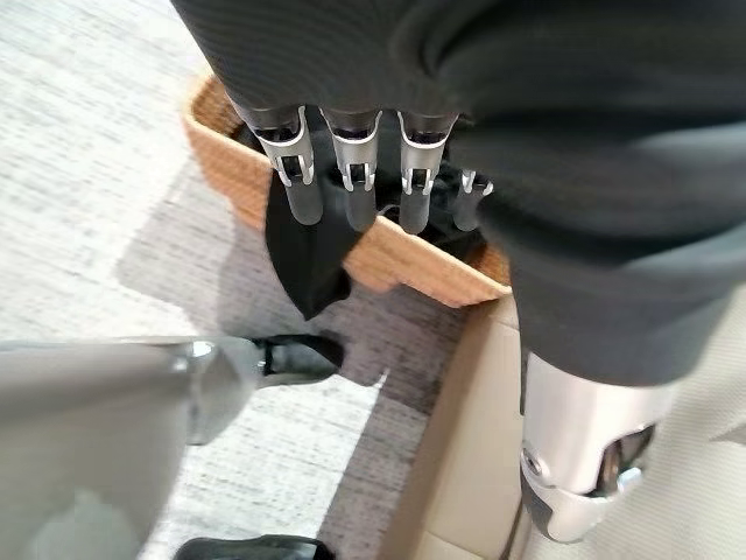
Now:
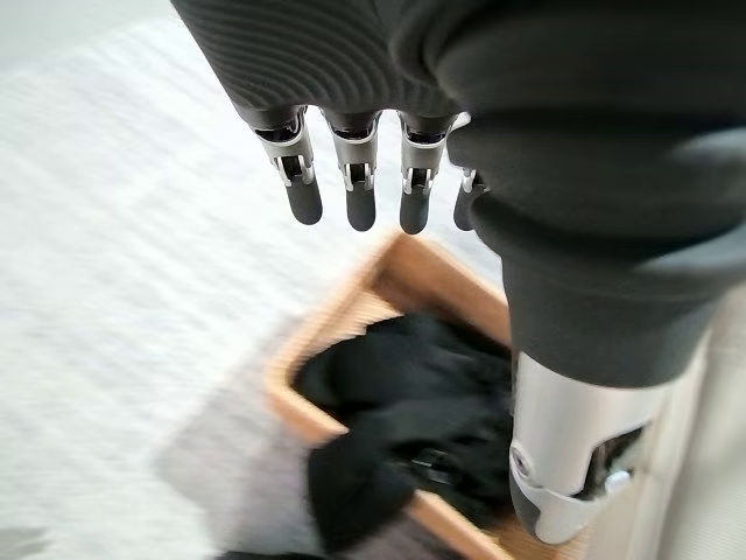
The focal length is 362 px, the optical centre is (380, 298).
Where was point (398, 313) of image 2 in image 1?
hidden
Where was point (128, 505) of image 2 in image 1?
[104, 314]
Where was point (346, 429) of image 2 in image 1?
hidden
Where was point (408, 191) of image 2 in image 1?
on the gripper
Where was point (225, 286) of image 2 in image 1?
[132, 90]
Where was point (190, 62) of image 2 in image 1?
out of view
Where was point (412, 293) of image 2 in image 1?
hidden
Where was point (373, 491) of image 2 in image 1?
[329, 228]
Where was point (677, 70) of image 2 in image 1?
on the gripper
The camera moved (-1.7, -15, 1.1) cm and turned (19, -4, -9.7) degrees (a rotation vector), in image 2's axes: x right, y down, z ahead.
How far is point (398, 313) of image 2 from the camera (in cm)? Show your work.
In image 1: hidden, so can't triangulate
Depth ≈ 56.8 cm
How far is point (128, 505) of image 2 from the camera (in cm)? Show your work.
In image 1: (104, 314)
Lens distortion: small
Corrected for the turn = (104, 314) rotated by (-19, 4, 9.7) degrees = (121, 390)
Parallax in y = 390 - 505 = -115 px
Pixels from centre = 390 - 298 = 92 px
Depth = (focal length · move down - pixels from centre · move ahead) / parallax = (362 · (-15) - 92 · 1.1) / (-115) = (-5430 - 101.2) / (-115) = -5531.2 / (-115) = 48.1 cm
